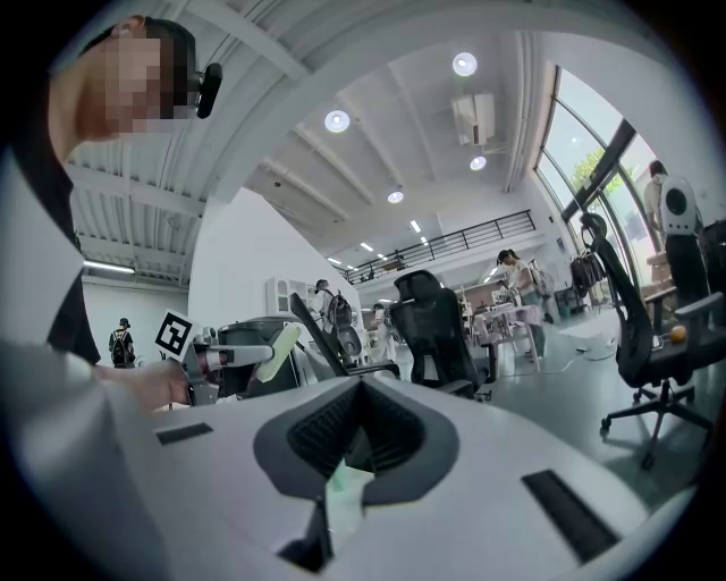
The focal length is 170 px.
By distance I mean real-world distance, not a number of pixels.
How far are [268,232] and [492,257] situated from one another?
6.188 m

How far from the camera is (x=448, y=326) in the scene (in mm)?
862

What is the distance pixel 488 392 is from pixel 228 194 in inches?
113.75

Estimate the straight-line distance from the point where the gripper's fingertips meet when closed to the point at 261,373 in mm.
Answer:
250

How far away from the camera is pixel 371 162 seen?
5.024m

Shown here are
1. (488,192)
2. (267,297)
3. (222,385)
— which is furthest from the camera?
(488,192)

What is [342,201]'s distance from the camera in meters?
6.319

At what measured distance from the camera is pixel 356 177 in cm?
550.7

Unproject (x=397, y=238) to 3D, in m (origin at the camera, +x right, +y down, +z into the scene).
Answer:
(1.294, -2.149, 6.663)

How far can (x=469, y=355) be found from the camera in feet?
2.798

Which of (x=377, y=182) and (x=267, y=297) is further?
(x=377, y=182)

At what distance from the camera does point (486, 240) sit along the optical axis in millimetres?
5004

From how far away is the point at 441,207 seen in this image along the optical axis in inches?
221.90

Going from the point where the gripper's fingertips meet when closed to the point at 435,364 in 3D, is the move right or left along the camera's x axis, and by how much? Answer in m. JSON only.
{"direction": "right", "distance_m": 0.418}

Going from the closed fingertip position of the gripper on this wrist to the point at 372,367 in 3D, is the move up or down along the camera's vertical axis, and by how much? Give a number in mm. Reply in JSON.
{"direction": "down", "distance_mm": 372}

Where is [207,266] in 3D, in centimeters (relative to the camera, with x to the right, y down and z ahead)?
(-165.7, -27.1, 139.4)

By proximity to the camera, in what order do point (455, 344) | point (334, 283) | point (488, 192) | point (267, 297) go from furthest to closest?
point (488, 192) > point (334, 283) > point (267, 297) > point (455, 344)

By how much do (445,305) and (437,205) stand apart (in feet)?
20.574

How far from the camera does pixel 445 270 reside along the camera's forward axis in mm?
5391

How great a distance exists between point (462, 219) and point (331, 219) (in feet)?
17.115

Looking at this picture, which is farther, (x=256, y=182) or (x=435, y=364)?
(x=256, y=182)

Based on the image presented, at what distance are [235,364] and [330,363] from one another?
22.5 cm

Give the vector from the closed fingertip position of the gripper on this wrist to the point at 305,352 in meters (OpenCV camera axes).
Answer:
(-0.482, 0.441, 1.203)

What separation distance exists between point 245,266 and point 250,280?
0.765 ft

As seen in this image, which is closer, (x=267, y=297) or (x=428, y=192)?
(x=267, y=297)

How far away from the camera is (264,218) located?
108.91 inches

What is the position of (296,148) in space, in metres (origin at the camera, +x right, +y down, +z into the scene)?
(-2.141, -4.472, 4.157)
